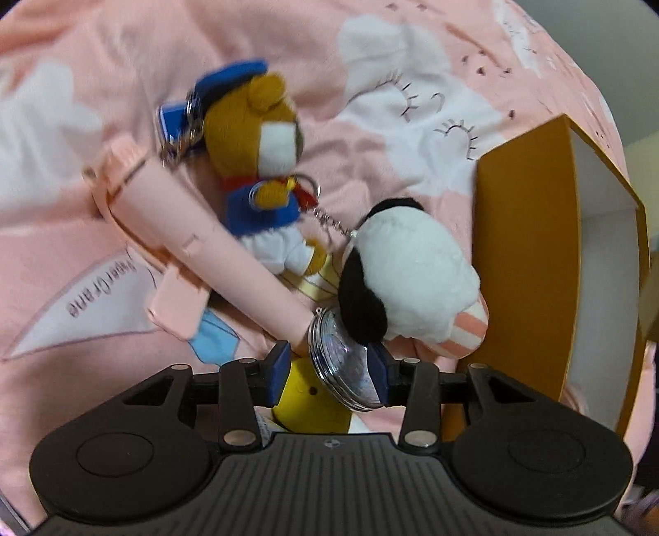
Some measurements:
Query: Can you tell how far the round silver compact at x=343, y=365 is from the camera, in centimetres?
Result: ~16.8 centimetres.
Query: What's the camera depth reading for the orange-sided open box at x=523, y=264, in centimetres?
Result: ~20.3 centimetres.
Query: Camera-to-spot at x=397, y=97 range, in centimetres?
Result: ~23.7 centimetres.
Query: Let me check the distance from the orange-sided open box at x=523, y=264 to the spot at x=584, y=243. Give it in centimetres.
Result: ~23.7 centimetres.
Query: Which object, the spot at x=482, y=409 or the spot at x=381, y=43, has more distance to the camera?
Result: The spot at x=381, y=43.
Query: What's the straight distance from the round silver compact at x=343, y=365 over to the spot at x=440, y=164, in centimetres?
Result: ~19.4 centimetres.
Query: How far apart are the spot at x=482, y=409 and the spot at x=397, y=97 in real space, point to point, in centimetres?
Result: ~25.6 centimetres.
Query: Which is closer to the camera if you compare the spot at x=440, y=164 and the spot at x=135, y=374?
Result: The spot at x=135, y=374.
